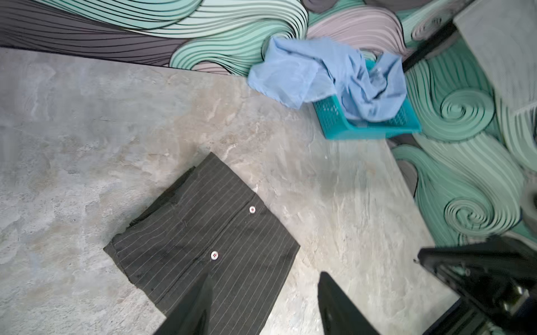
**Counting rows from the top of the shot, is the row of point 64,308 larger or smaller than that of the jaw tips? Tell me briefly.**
The row number is larger for point 64,308.

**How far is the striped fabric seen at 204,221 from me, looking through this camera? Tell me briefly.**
Looks like 34.4 cm.

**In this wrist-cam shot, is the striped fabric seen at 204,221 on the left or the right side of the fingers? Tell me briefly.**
Looks like left.

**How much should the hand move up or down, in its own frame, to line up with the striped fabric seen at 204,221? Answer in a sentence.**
You'd move 14.2 cm down.

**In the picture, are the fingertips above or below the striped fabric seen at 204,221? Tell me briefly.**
In the picture, the fingertips are below the striped fabric seen at 204,221.

